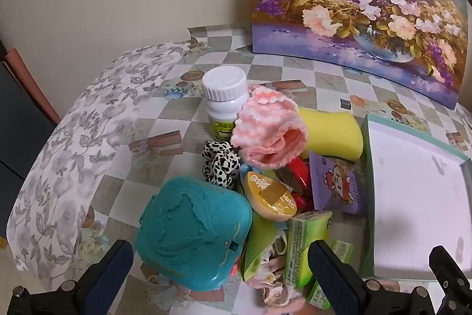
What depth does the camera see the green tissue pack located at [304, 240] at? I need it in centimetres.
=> 17.0cm
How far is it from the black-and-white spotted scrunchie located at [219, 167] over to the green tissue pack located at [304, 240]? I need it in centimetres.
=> 12.0cm
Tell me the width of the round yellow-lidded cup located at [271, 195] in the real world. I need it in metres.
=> 0.054m
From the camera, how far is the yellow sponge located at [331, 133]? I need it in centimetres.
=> 24.8cm
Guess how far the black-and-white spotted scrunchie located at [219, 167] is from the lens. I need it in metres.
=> 0.229m
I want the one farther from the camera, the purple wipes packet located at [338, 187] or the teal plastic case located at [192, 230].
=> the purple wipes packet
